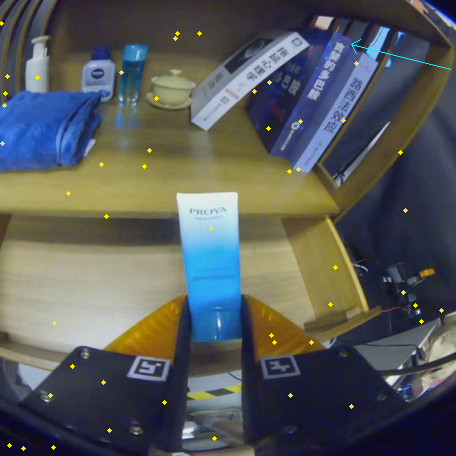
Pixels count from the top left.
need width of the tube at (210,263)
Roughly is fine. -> 0.04 m.
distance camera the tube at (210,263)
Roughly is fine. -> 0.14 m.
